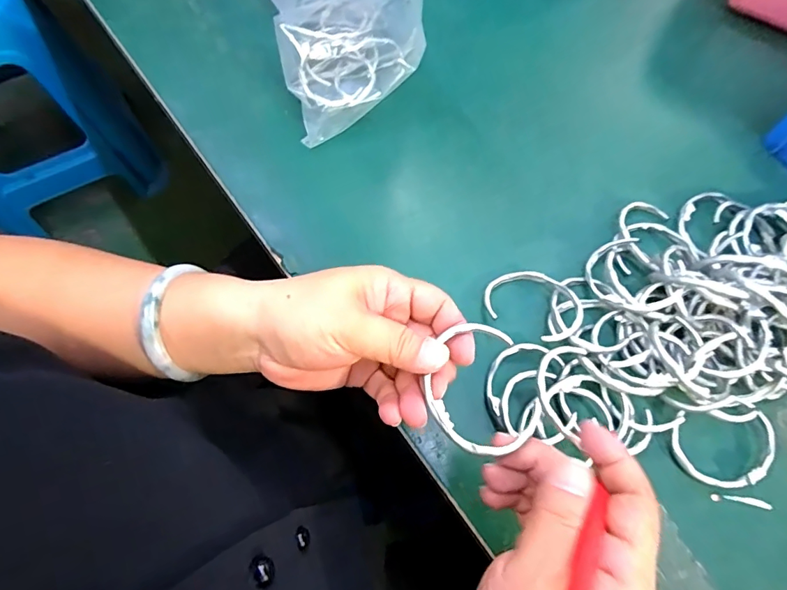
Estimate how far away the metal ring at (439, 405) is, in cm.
23.7
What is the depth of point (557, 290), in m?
0.326
